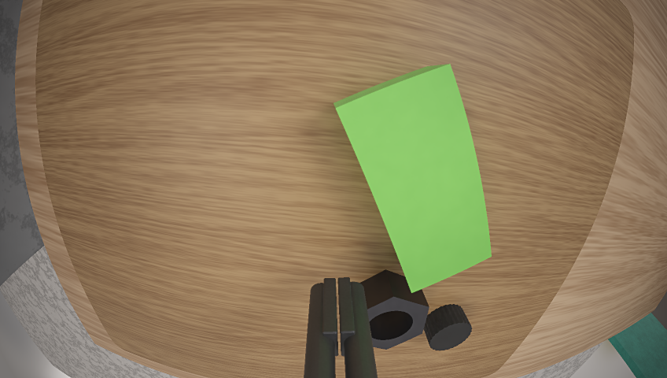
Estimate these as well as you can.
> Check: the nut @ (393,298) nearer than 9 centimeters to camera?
No
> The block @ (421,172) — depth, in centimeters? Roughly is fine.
The depth is 9 centimeters.
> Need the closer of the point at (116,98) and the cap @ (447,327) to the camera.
Looks like the point at (116,98).
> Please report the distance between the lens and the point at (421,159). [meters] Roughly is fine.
Somewhere near 0.09 meters.
